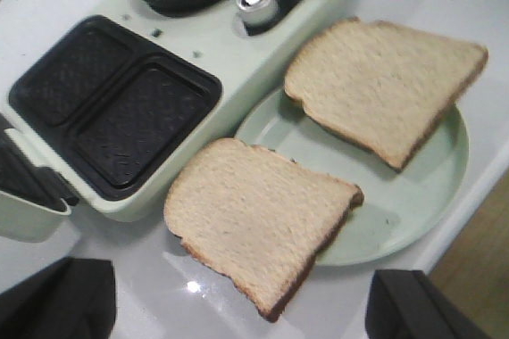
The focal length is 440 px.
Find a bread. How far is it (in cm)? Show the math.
Pixel: (253, 214)
Edge pixels: (212, 267), (290, 161)
Apparent span = sqrt((290 - 212)^2 + (267 - 161)^2) = 132 px
Real span ≈ 10.2 cm
Depth = focal length * real span / apparent span = 440 * 10.2 / 132 = 34.0 cm
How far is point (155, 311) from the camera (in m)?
0.361
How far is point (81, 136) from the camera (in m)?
0.409
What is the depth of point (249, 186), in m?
0.341
